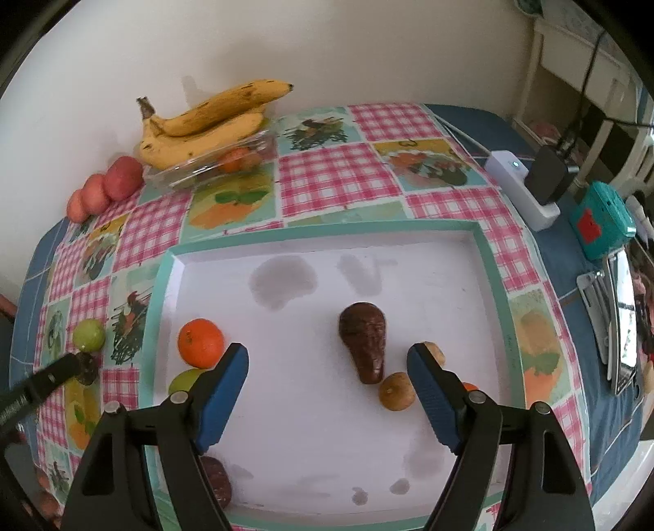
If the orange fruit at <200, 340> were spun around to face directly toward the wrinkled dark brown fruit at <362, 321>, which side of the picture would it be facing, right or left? Right
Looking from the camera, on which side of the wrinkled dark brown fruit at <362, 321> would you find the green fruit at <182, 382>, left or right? Left
